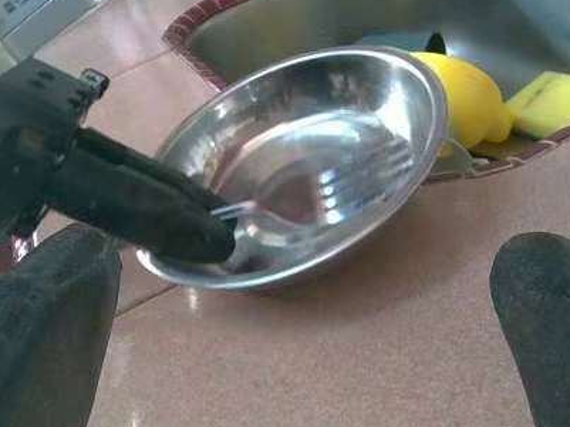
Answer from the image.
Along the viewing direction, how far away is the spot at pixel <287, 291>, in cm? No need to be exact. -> about 23 centimetres
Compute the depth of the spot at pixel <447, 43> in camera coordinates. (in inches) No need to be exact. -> about 24 inches
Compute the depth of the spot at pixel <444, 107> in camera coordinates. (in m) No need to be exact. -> about 0.22 metres
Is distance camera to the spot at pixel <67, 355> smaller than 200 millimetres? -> yes
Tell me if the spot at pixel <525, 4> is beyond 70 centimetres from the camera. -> no
